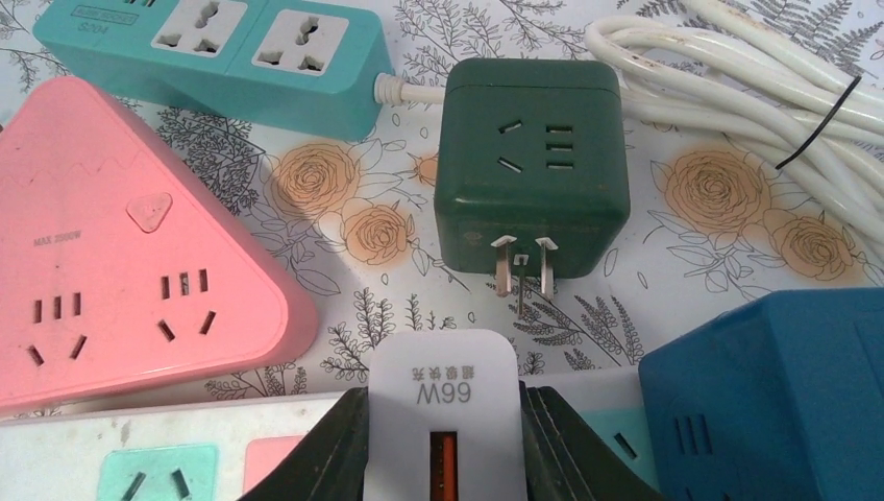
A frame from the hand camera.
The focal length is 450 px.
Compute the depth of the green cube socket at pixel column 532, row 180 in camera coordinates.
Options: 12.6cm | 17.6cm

12.6cm

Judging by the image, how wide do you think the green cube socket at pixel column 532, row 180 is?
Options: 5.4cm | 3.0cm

5.4cm

